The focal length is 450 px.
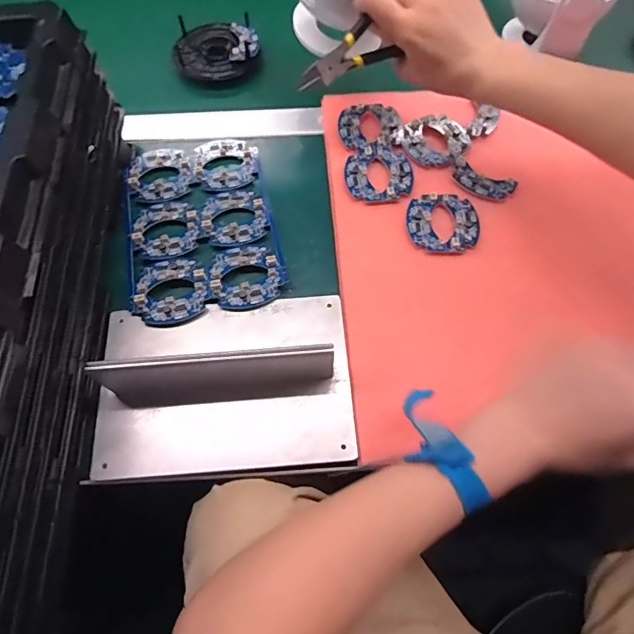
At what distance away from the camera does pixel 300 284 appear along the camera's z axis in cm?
40.8

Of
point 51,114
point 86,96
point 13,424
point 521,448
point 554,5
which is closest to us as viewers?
point 13,424

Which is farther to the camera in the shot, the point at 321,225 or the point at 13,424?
the point at 321,225

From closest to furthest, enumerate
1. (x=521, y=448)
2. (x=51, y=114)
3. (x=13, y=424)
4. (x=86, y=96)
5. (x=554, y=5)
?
1. (x=13, y=424)
2. (x=521, y=448)
3. (x=51, y=114)
4. (x=86, y=96)
5. (x=554, y=5)

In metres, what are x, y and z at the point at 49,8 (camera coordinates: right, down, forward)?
(-0.220, -0.254, 0.372)

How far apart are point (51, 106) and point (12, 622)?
351mm

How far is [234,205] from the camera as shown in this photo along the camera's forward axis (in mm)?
444

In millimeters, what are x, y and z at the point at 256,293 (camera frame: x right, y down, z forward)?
(-52, -20, 393)

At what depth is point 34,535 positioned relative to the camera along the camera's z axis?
29.0cm

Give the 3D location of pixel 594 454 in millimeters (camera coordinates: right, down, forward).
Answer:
(176, 87, 288)

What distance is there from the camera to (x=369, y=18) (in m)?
0.370

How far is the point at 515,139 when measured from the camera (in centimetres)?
45.2

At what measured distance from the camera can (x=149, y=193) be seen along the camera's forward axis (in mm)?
449

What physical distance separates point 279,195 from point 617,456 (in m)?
0.357

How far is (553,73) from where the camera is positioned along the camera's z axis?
1.105ft

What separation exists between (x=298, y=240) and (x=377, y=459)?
0.700 feet

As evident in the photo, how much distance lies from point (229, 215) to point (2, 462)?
27.5 cm

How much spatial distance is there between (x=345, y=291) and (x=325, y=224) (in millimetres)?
83

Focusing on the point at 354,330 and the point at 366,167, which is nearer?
the point at 354,330

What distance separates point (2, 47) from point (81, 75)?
0.064 m

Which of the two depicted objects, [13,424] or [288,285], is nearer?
[13,424]

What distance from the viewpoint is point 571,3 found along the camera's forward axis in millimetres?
469

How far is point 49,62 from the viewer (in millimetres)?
353
